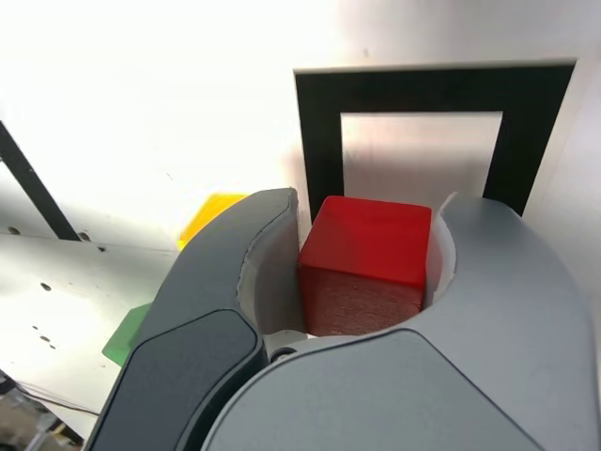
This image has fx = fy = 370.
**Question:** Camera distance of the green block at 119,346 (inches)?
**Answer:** The scene depth at the green block at 119,346 is 10.6 inches.

